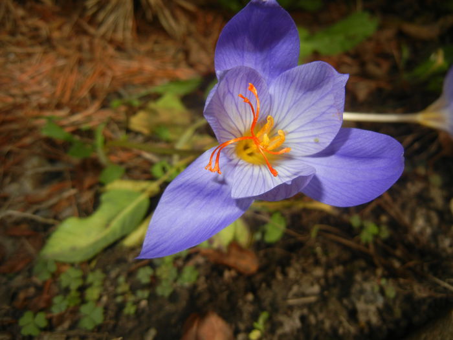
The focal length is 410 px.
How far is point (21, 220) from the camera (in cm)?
16.9
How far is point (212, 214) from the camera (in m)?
0.12
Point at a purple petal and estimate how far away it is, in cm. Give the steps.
Pixel: (191, 210)
Edges: (138, 257), (227, 161)
Apparent span = √((227 - 138)² + (257 - 161)²) = 131 px
Physical span ≈ 3.8 cm
Depth = focal length × physical span / apparent span = 410 × 3.8 / 131 = 11.9 cm
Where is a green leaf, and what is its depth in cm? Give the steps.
Pixel: (96, 227)
Edges: (43, 257), (147, 196)
Apparent span = √((147 - 43)² + (257 - 196)²) = 121 px
Physical span ≈ 4.8 cm
Depth = focal length × physical span / apparent span = 410 × 4.8 / 121 = 16.3 cm
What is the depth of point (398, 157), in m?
0.12
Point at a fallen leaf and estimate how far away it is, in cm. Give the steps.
Pixel: (234, 258)
Edges: (198, 250), (258, 264)
Apparent span = √((258 - 198)² + (264 - 250)²) = 62 px
Physical span ≈ 2.4 cm
Depth = focal length × physical span / apparent span = 410 × 2.4 / 62 = 15.9 cm
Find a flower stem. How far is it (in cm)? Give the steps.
Pixel: (382, 117)
Edges: (343, 116), (419, 118)
Apparent span = √((419 - 343)² + (118 - 116)²) = 76 px
Physical span ≈ 3.3 cm
Depth = focal length × physical span / apparent span = 410 × 3.3 / 76 = 17.8 cm
